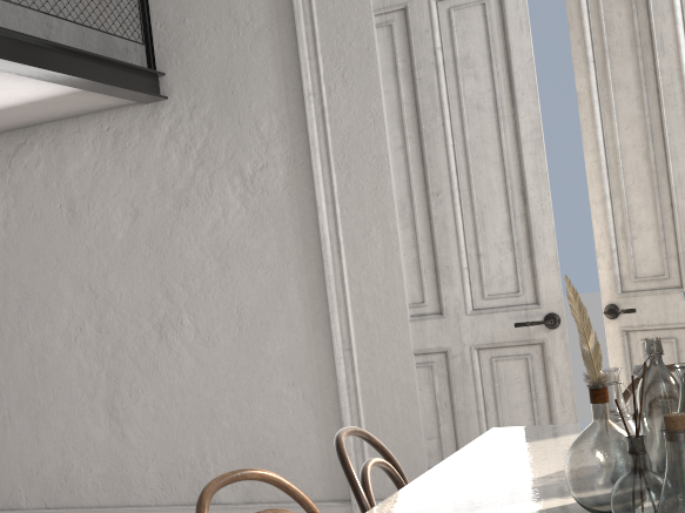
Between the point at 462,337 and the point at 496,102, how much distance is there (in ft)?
3.89

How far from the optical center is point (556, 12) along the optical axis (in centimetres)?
4396

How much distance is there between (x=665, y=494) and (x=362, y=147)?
3.97 metres

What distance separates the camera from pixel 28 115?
19.4 feet

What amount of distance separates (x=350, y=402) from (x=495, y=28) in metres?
2.04

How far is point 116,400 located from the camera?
19.9 feet

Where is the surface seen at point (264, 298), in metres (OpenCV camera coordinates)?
(-0.43, 0.23, 5.68)

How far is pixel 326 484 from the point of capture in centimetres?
556

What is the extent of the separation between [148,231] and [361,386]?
5.07 ft

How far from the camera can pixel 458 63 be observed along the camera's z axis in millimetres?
5299

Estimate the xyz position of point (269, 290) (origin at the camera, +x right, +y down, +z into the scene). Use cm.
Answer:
(-40, 19, 567)

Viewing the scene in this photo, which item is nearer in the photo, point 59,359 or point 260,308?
point 260,308

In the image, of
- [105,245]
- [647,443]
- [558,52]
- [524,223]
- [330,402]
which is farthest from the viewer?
[558,52]

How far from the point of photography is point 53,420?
6.22 metres

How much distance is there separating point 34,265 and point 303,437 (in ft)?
6.60

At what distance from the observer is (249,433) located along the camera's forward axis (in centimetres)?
573

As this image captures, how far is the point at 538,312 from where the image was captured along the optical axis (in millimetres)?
5154

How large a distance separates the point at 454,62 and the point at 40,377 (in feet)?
10.2

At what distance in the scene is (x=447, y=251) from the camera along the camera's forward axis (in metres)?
5.32

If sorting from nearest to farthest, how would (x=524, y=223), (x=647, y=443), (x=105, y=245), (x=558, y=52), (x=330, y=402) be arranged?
(x=647, y=443), (x=524, y=223), (x=330, y=402), (x=105, y=245), (x=558, y=52)

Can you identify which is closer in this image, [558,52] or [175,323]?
[175,323]

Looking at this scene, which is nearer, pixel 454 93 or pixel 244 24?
pixel 454 93

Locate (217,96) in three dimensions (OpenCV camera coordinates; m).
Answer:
(-0.69, -0.89, 5.78)
